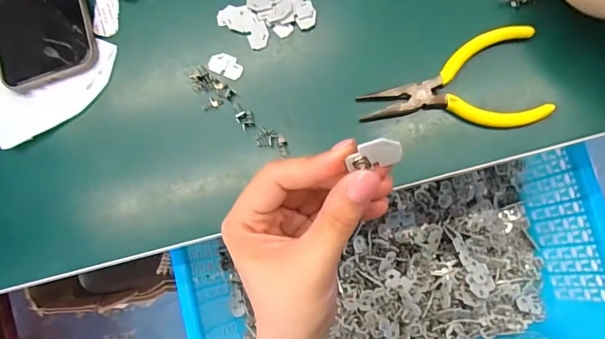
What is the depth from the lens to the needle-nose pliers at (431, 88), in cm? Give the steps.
Edges: (357, 98), (555, 108)
Real size across the view ~ 13.7 cm
Size in pixels = sqrt((555 - 357)**2 + (108 - 98)**2) = 198 px
Focal length ~ 430 px
Depth = focal length * real size / size in pixels = 430 * 13.7 / 198 = 29.8 cm
